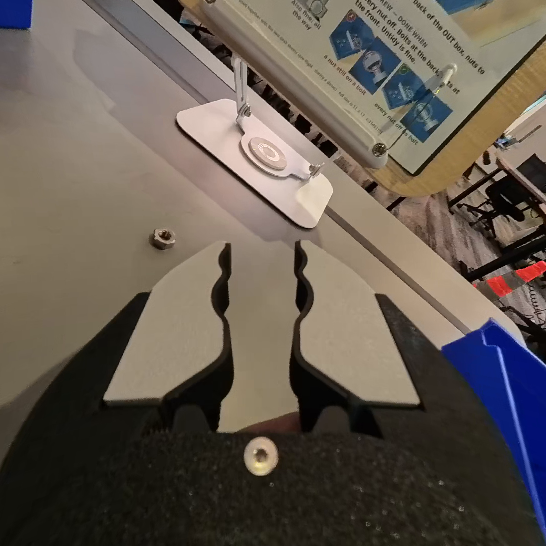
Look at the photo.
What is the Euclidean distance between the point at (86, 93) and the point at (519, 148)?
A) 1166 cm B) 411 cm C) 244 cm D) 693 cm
D
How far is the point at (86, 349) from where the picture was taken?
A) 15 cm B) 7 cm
B
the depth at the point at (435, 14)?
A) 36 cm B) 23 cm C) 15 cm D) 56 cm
B
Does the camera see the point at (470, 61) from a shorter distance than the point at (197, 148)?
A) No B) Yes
B
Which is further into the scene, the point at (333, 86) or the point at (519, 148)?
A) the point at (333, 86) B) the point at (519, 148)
B
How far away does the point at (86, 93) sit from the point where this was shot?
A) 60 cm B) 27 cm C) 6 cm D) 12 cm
B
